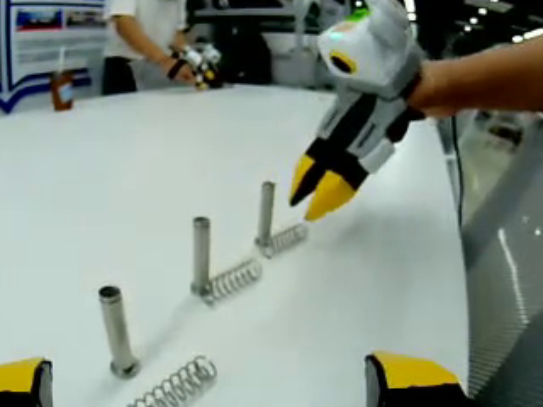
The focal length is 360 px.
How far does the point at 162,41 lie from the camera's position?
1356mm

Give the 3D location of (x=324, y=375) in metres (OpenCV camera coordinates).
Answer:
(0.036, 0.102, 0.197)

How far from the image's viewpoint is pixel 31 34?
1804 mm

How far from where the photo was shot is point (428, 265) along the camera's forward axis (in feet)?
1.054

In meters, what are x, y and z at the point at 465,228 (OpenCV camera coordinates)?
(0.243, 0.031, 0.399)

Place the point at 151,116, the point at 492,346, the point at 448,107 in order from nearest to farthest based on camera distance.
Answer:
the point at 492,346, the point at 448,107, the point at 151,116

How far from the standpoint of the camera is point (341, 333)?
23.2 cm

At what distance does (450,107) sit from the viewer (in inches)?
11.94

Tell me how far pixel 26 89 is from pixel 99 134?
1897 mm

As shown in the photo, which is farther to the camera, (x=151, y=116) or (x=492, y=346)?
(x=151, y=116)

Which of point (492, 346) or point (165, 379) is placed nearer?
point (165, 379)

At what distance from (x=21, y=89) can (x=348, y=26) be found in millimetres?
2432

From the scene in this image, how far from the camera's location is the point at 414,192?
1.640 feet

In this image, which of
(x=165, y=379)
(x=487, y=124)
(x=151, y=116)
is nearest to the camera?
(x=165, y=379)

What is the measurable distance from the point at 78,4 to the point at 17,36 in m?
0.565

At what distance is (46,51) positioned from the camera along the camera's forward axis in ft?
6.458

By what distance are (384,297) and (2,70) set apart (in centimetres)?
245.6

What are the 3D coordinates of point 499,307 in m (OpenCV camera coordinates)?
(0.220, 0.096, 0.280)

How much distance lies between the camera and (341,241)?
1.151ft

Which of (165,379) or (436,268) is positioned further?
(436,268)

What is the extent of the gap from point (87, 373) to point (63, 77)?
1041mm

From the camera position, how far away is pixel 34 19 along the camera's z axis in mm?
1784

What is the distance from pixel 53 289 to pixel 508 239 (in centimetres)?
43.0
